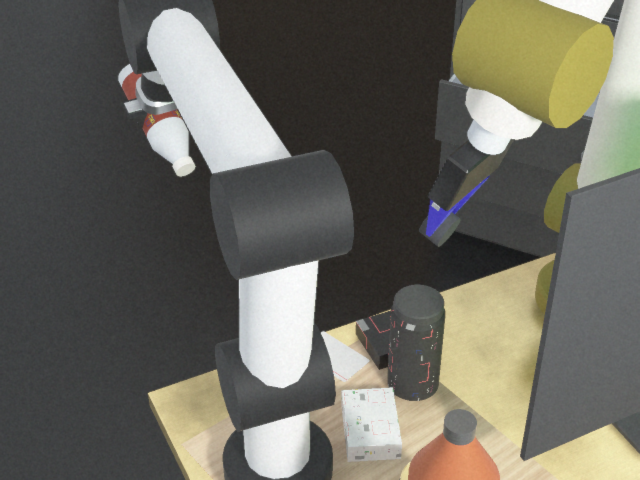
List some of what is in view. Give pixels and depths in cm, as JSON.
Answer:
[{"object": "box", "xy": [371, 424], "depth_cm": 137.5}]

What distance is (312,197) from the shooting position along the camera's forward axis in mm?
1004

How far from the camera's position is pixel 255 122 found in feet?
3.718

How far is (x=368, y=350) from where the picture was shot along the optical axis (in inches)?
59.25

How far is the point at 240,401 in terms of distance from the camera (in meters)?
1.186

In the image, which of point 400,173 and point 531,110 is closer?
point 531,110

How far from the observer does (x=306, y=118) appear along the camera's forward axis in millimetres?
3214

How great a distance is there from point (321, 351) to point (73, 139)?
6.841 ft

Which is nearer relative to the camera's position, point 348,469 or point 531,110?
point 531,110

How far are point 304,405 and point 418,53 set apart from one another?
2.430m

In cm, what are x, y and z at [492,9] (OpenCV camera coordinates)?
(15.3, -20.4, 97.7)

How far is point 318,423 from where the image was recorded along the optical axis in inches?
55.71

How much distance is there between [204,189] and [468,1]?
925 mm

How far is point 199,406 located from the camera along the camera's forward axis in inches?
56.66

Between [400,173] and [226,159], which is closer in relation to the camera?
[226,159]

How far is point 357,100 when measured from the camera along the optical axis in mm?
3288

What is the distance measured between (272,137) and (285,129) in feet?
6.795

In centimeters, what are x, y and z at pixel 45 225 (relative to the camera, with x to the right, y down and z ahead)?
(-70.6, -3.7, 283.6)
